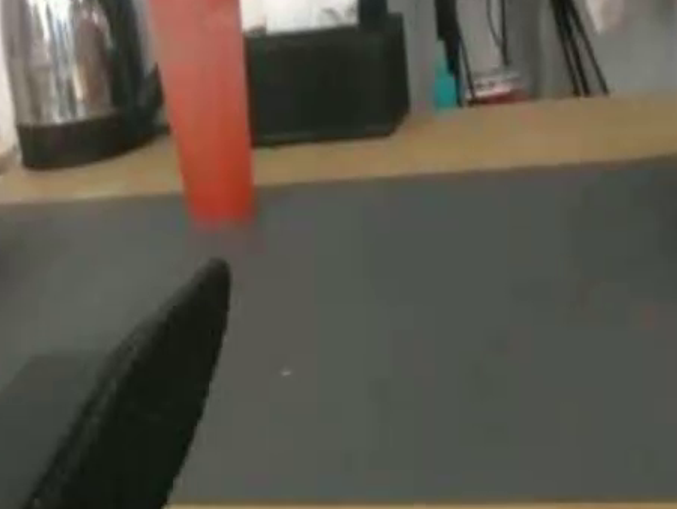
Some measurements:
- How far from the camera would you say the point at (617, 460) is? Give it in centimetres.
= 29.9
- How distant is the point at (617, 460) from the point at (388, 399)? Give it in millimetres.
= 118
